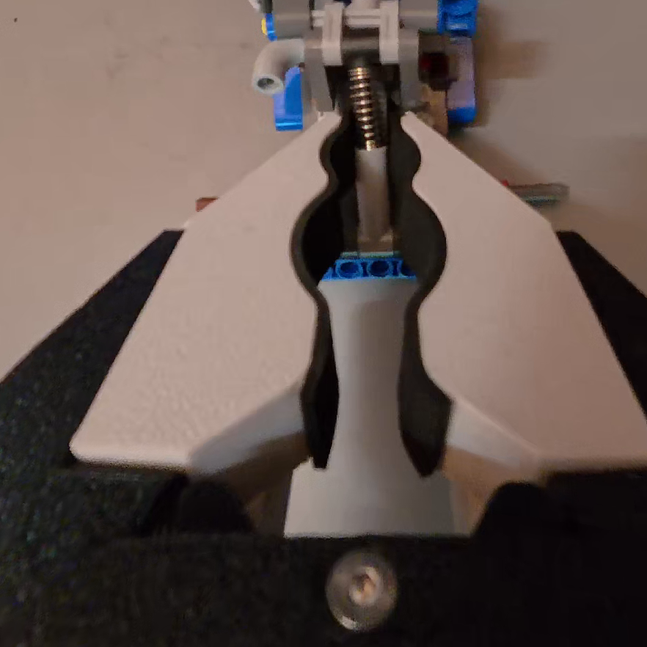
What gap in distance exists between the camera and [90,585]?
59mm

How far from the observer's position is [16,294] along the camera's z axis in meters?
0.196

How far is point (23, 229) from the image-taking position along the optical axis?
19.5 cm

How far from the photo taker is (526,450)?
6.9 centimetres

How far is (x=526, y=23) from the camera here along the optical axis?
0.524 ft

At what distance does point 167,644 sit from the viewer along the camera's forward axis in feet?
0.181

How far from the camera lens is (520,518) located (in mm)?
63

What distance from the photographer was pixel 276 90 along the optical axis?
0.443 ft

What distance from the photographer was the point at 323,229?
10.2cm
